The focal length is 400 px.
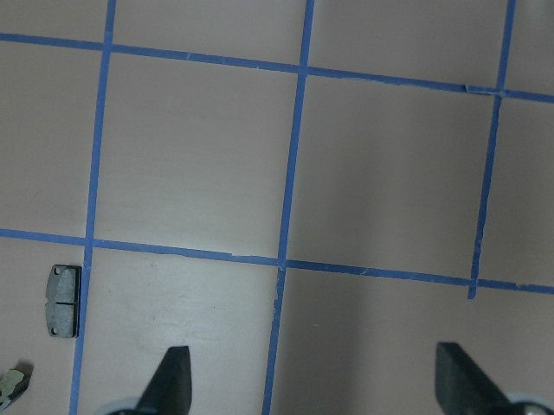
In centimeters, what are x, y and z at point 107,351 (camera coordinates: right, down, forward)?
(-21.4, 17.8, 50.1)

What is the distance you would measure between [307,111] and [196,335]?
12.28 inches

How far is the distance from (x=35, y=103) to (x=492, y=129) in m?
0.564

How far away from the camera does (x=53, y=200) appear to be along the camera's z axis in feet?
1.617

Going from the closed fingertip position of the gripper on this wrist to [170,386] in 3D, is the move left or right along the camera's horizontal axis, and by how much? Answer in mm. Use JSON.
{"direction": "left", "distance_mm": 45}

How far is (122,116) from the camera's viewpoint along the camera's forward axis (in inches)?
19.30

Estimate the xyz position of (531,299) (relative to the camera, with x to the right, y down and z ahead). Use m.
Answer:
(0.321, 0.115, 0.508)

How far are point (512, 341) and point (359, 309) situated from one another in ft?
0.657

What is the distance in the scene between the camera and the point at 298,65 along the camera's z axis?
0.492m

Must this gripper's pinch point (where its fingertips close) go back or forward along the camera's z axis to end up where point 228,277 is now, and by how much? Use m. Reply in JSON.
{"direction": "forward", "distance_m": 0.340}

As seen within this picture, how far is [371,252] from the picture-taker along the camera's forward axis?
0.502m

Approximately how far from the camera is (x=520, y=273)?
50.7 cm

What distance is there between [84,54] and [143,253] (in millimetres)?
253

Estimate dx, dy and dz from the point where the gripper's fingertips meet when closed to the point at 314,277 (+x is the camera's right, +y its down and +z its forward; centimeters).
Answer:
(3.2, 2.8, 34.2)

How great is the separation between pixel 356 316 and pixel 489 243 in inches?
7.52

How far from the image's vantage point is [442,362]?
0.138m

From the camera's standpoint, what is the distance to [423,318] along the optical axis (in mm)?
506

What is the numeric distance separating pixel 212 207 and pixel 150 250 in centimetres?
9.4

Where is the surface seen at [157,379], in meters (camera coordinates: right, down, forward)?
(-0.037, 0.052, 0.121)

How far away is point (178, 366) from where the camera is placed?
0.432 feet

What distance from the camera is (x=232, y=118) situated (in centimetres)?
49.3

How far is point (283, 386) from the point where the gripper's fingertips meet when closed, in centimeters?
38.4
